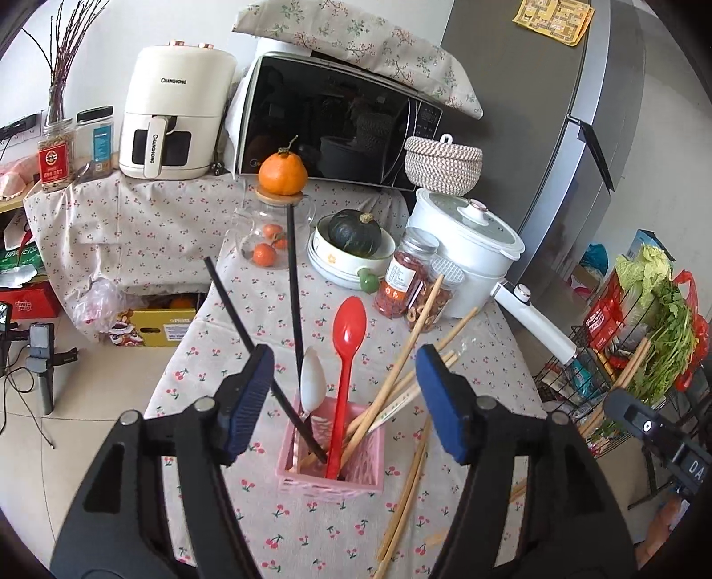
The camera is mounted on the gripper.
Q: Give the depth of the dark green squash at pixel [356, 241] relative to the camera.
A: 45.7 cm.
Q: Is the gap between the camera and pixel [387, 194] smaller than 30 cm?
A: Nope.
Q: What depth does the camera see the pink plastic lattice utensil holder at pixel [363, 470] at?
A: 18.6 cm.
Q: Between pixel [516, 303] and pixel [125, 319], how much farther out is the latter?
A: 8.0 cm.
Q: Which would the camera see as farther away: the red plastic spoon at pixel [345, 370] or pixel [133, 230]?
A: Pixel [133, 230].
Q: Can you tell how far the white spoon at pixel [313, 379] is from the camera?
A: 18.1 cm.
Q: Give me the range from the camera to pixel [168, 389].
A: 25.0 cm.
